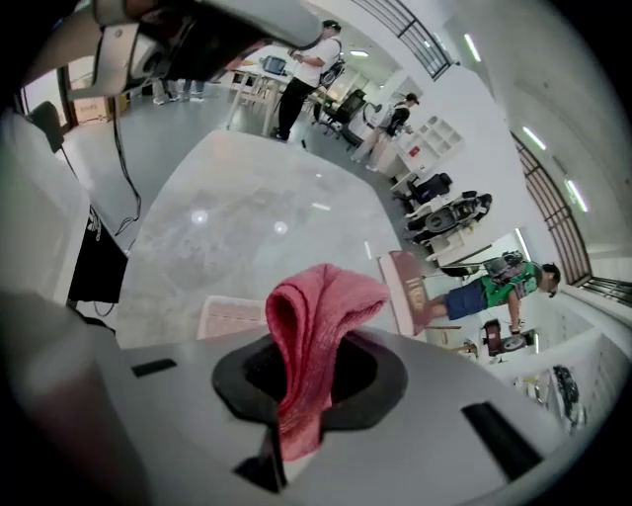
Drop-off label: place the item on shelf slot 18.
(1) Could you estimate how far the point at (255, 326) is from the camera? Answer in centimeters. A rough figure will do.
Solution: 17
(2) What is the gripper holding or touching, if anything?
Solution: a folded cloth
(3) Next, the distance between the point at (236, 307) and the point at (314, 231). Answer in centimeters. A rough figure will do.
Solution: 21
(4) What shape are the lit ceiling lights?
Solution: long and thin, like bars
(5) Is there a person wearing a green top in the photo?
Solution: Yes
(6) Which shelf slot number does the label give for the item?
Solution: 18
(7) From where this photo was taken, how far away is the spot at (231, 318)? Answer in centimeters. A rough figure will do.
Solution: 16
